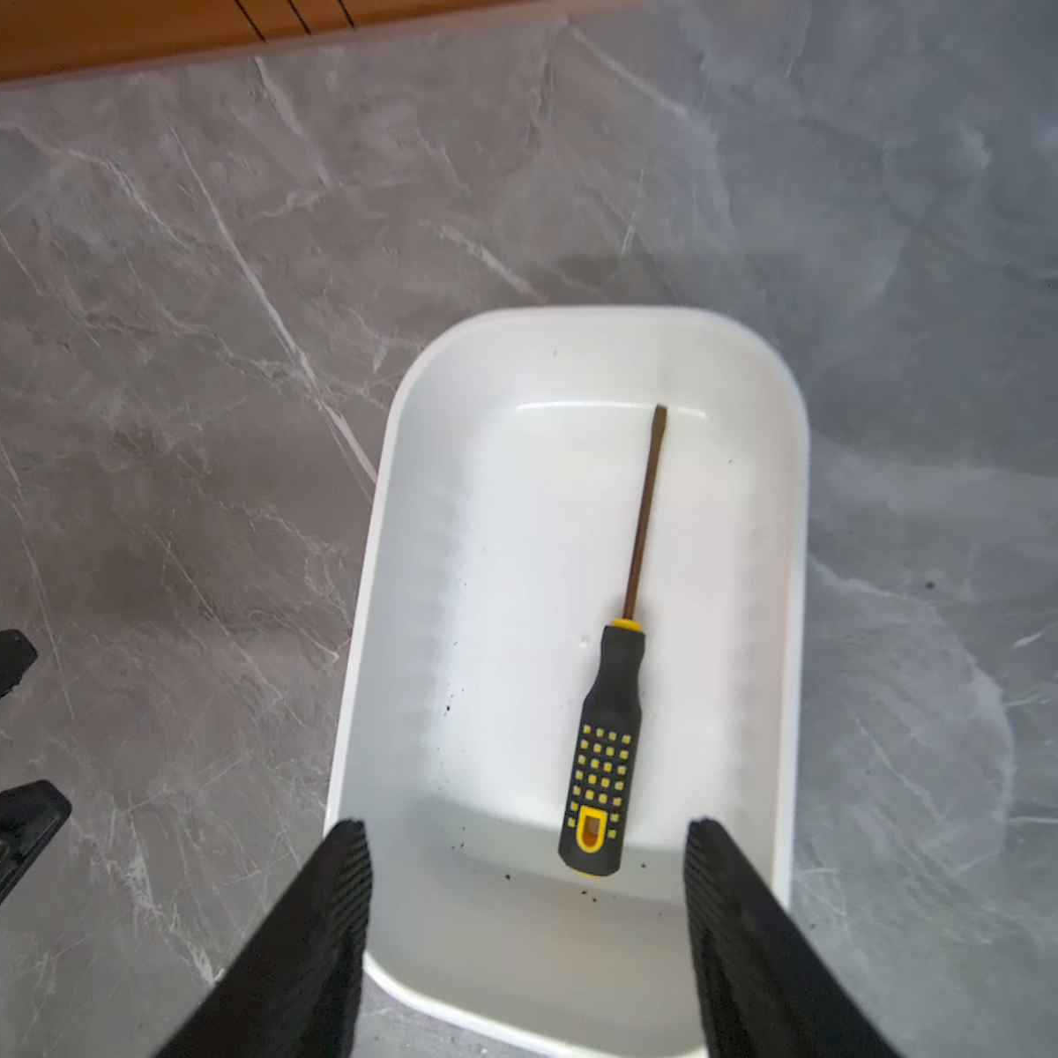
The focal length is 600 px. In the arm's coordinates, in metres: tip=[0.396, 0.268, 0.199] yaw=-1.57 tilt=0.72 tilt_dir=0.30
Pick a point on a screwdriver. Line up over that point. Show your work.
Screwdriver: at (607, 740)
Going straight down, the gripper lands at: (636, 729)
Error right in the picture ≈ -0.012 m
Error up in the picture ≈ -0.003 m
Picture right, in the arm's axes = (cos(yaw), sin(yaw)) = (cos(-1.57), sin(-1.57)) = (0.001, -1.000)
Picture up, in the arm's axes = (-sin(yaw), cos(yaw)) = (1.000, 0.001)
Move = error right × picture right + error up × picture up = -0.012 × (0.001, -1.000) + (-0.003) × (1.000, 0.001) = (-0.003, 0.012) m
Goal = tip + move = (0.396, 0.268) + (-0.003, 0.012) = (0.393, 0.280) m
Distance to move = √((-0.003)² + 0.012²) = 0.012 m
Lined up before moving (within 0.02 m)? 0.012 < 0.02, so yes
